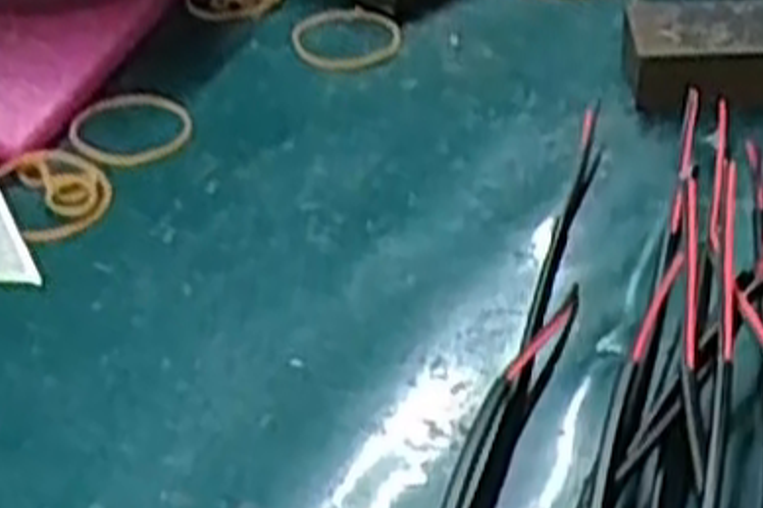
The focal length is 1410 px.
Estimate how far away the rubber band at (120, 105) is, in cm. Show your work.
Edges: (65, 142), (194, 121)
True size ≈ 3.7 cm
Size in pixels = √((194 - 65)² + (142 - 121)²) = 131 px
Depth = focal length × true size / size in pixels = 1410 × 3.7 / 131 = 39.8 cm
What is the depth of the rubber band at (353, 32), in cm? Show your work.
Edges: (289, 39), (404, 39)
True size ≈ 3.6 cm
Size in pixels = 404 - 289 = 115 px
Depth = focal length × true size / size in pixels = 1410 × 3.6 / 115 = 44.1 cm
